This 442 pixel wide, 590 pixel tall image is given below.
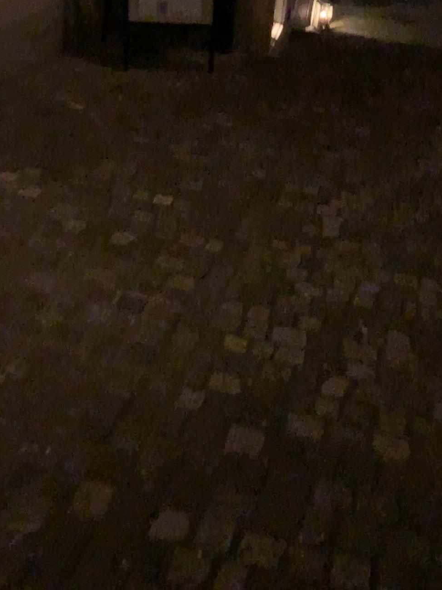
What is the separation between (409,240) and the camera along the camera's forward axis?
2.93 metres

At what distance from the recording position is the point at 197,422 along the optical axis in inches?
75.9

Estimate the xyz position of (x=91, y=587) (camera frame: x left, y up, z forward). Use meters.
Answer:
(0.26, -0.57, 1.48)

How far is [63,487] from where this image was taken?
1694mm

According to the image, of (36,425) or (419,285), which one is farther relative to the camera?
(419,285)

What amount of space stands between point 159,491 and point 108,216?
4.57 feet

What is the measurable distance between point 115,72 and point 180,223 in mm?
1944

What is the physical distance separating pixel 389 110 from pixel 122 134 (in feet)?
5.84

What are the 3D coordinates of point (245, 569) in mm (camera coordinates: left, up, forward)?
(-50, -565, 1546)

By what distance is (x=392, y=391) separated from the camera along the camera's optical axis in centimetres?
209

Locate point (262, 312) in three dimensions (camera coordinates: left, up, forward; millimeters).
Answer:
(-136, -57, 2393)

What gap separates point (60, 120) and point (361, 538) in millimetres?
2681

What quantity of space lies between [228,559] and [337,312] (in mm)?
1059

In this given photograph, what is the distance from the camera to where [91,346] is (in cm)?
216

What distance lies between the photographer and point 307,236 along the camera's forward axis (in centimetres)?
288

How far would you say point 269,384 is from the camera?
2080 mm

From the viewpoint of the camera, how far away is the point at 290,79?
183 inches

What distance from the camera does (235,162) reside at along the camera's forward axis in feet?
11.3

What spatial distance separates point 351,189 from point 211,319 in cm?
130
